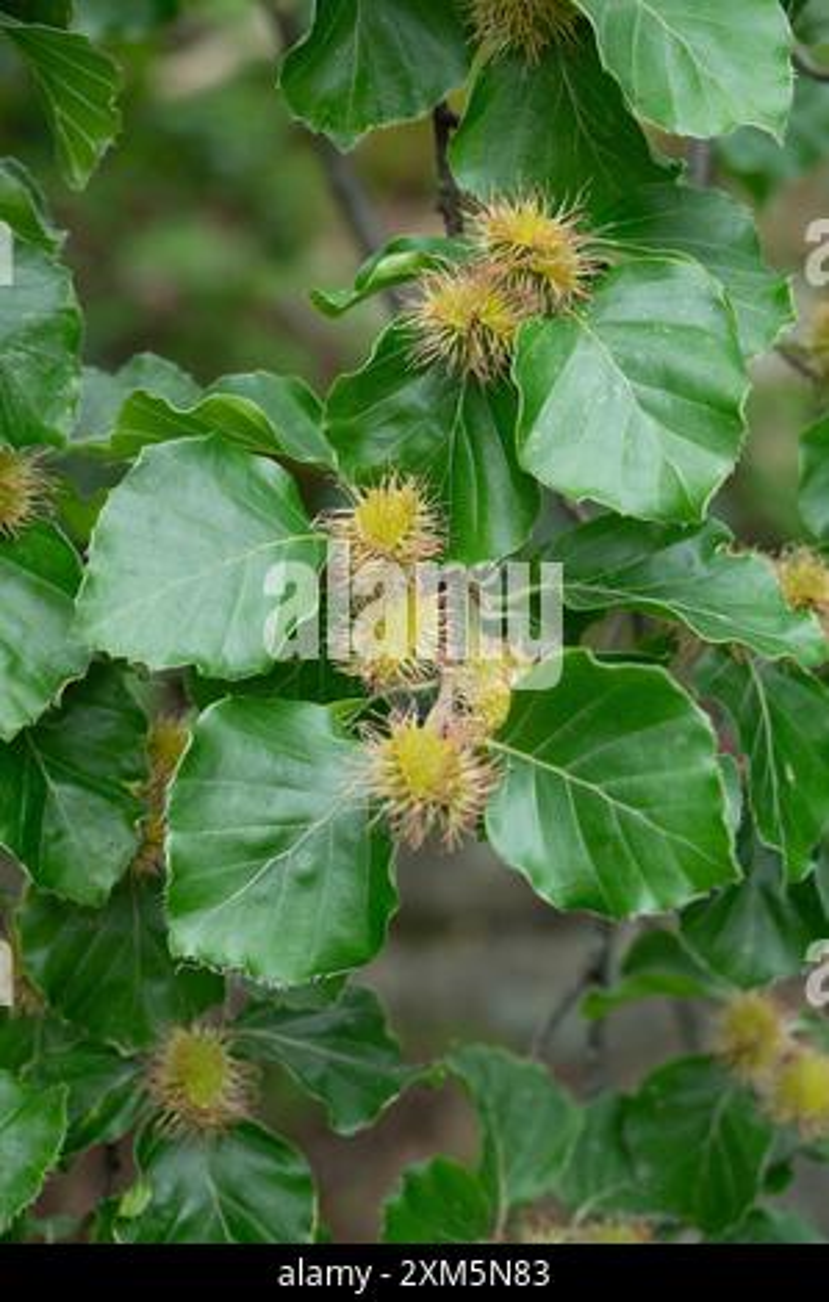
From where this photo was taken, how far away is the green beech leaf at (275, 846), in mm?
620
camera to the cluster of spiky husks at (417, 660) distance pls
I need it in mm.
627
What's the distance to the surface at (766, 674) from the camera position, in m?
0.677
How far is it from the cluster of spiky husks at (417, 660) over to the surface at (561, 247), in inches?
3.5
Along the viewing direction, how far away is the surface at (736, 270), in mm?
663
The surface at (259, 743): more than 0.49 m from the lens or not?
yes
